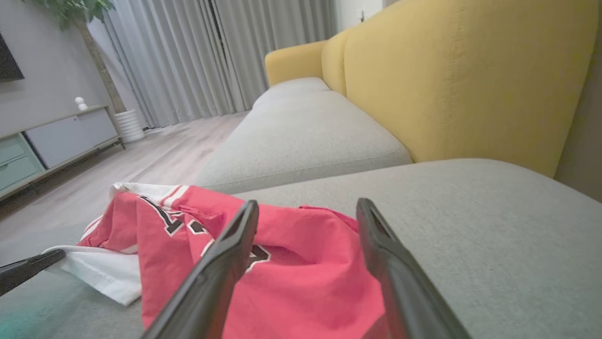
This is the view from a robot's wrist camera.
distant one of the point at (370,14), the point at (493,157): the point at (370,14)
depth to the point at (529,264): 19 cm
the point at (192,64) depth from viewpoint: 343 cm
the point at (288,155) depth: 61 cm
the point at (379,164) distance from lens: 56 cm
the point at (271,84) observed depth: 276 cm
